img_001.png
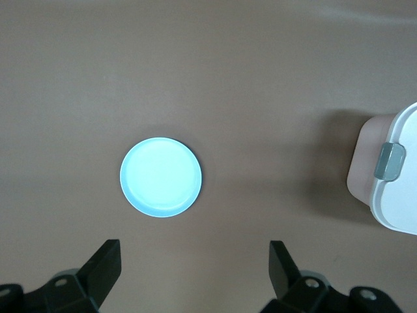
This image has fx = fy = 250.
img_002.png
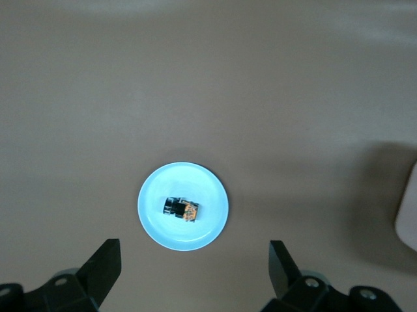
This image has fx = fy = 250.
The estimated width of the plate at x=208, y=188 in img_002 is 18.8 cm.
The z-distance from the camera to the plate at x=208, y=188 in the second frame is 52.5 cm.
